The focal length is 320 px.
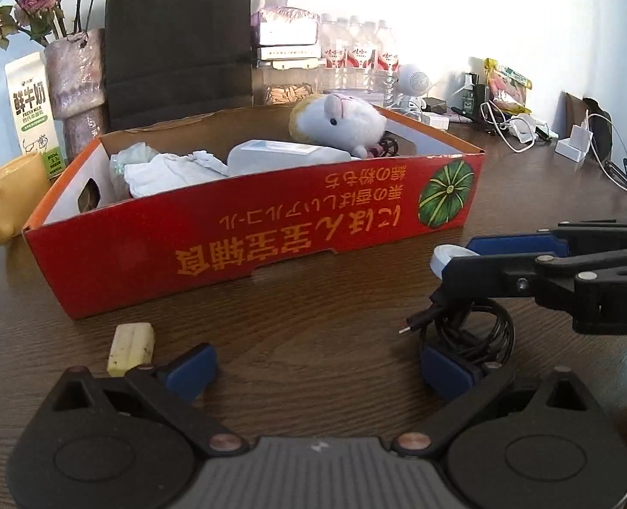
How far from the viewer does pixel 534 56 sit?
695mm

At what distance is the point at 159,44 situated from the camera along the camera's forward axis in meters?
0.40

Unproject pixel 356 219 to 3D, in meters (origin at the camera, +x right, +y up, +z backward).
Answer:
(0.029, 0.023, -0.215)

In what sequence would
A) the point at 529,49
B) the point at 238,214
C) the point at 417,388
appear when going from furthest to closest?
the point at 529,49, the point at 238,214, the point at 417,388

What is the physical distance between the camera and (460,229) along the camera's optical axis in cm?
26.7

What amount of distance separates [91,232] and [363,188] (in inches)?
6.43

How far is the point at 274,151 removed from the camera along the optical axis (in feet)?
0.69

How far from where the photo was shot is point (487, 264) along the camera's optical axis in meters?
0.12

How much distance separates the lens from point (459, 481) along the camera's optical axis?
0.04 metres

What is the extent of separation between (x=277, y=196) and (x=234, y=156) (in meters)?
0.07

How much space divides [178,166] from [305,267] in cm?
14.3

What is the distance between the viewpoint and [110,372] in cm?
13.3

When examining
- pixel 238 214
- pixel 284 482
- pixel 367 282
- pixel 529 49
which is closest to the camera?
pixel 284 482

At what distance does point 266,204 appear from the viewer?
180 mm

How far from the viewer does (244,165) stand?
0.743ft

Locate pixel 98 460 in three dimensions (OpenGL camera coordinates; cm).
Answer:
(-4.3, -4.0, -4.3)

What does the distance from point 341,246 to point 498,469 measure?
7.42 inches

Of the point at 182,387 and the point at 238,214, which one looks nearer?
the point at 182,387

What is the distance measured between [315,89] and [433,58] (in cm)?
36.9

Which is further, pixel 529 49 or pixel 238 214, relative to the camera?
pixel 529 49

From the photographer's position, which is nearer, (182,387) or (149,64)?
(182,387)

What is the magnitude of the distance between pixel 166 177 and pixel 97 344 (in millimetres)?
139

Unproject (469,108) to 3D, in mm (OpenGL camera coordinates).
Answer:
(398, 381, -702)
